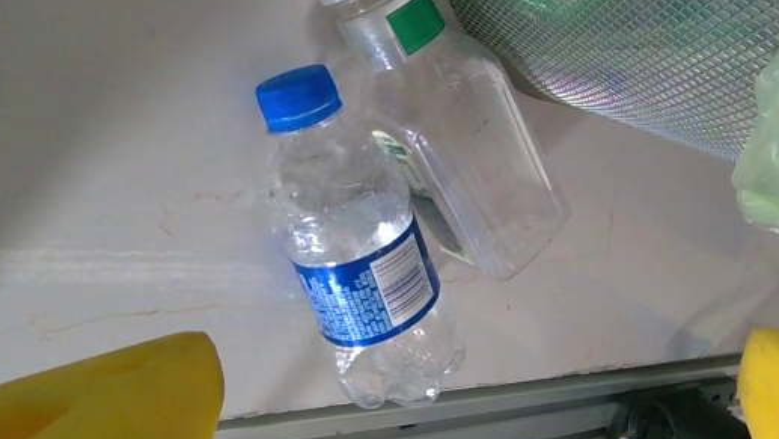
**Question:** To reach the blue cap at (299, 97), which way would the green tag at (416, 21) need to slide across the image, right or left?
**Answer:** left

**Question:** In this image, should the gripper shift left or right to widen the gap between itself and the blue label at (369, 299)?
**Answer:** right

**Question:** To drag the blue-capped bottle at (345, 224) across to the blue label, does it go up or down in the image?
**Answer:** down

